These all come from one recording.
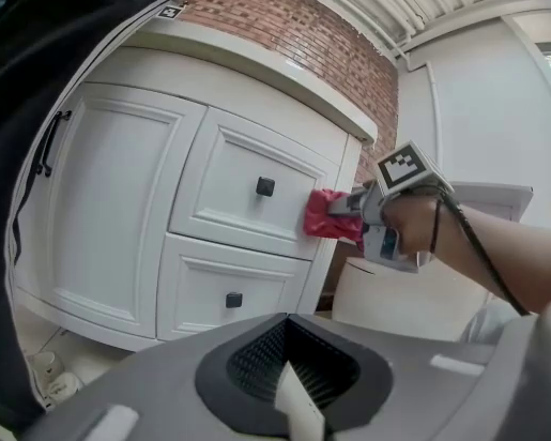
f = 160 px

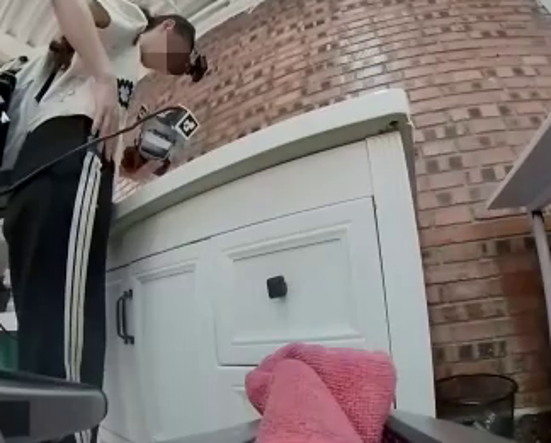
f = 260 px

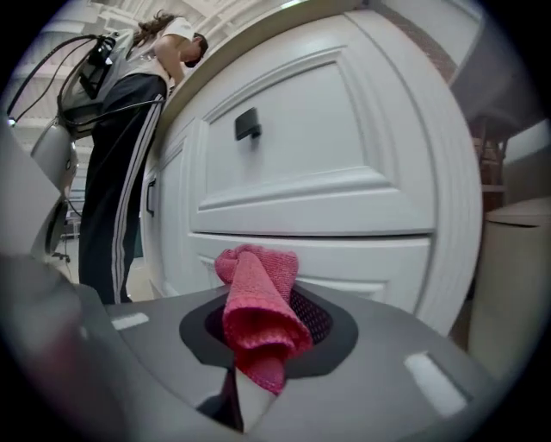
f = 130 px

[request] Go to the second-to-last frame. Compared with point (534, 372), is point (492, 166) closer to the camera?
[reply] no
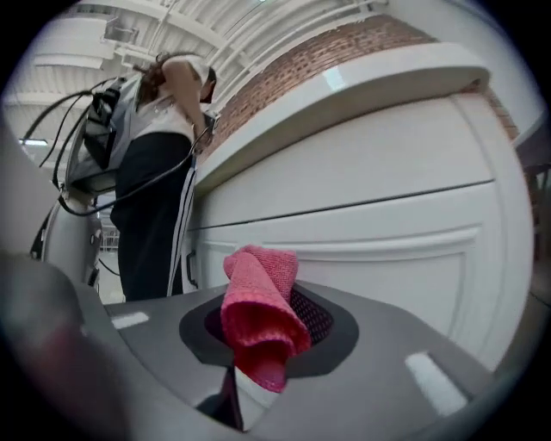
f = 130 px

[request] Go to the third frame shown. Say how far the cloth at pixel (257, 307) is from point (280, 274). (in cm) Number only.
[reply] 3.8
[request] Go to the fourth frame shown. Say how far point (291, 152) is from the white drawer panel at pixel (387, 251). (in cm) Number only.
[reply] 15.9
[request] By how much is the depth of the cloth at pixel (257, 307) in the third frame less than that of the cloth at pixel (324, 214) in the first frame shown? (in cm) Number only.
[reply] 25.3
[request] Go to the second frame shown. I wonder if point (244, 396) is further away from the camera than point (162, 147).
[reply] no
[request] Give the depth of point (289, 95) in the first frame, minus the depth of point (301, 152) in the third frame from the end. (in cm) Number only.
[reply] -12.9
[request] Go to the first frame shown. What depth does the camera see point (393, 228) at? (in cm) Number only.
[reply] 18.0
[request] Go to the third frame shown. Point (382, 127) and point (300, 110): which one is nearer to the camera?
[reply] point (382, 127)
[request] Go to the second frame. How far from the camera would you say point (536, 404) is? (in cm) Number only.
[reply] 36.2
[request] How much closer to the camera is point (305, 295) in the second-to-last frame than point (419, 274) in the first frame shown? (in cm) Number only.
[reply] 32.8
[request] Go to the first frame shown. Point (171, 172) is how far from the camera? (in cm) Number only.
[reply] 23.9
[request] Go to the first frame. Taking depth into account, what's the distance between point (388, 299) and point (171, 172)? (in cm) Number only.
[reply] 71.5
